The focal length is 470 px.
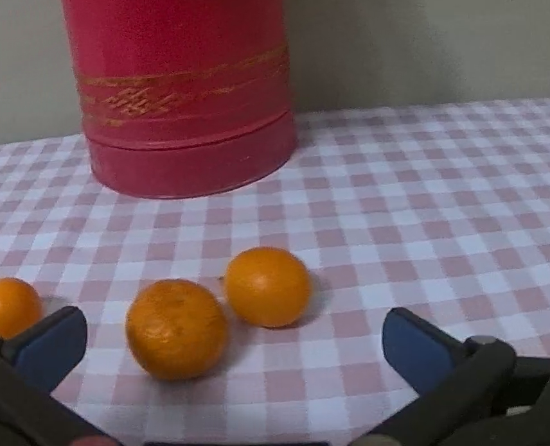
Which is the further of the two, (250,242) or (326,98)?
(326,98)

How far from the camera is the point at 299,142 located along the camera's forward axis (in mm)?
348

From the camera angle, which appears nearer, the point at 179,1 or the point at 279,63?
the point at 179,1

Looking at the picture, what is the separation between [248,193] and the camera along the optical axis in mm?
293

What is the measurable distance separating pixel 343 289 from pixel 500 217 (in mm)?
111

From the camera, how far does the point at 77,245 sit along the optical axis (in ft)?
0.834

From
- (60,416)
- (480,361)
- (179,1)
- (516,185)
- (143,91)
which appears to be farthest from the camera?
(516,185)

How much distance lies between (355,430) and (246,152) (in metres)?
0.186

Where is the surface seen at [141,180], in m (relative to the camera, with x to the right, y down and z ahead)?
(-0.083, -0.026, 0.288)

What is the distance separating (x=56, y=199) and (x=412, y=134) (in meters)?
0.263

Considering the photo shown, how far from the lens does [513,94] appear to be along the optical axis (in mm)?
422

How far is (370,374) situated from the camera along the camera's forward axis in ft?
0.581

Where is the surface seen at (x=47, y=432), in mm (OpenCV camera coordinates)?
(-31, 30, 58)

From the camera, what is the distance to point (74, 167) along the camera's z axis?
0.336 m

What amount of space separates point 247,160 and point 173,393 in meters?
0.163

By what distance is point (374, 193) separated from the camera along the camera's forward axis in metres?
0.285

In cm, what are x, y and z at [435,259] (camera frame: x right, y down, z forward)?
(8.1, 1.9, 23.1)

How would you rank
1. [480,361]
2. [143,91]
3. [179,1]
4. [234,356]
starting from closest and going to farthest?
[480,361]
[234,356]
[179,1]
[143,91]

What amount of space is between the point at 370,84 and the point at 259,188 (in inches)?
7.17

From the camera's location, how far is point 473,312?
0.199 m

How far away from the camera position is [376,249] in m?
0.242

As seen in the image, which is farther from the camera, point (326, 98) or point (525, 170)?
point (326, 98)

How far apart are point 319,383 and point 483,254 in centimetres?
11.5
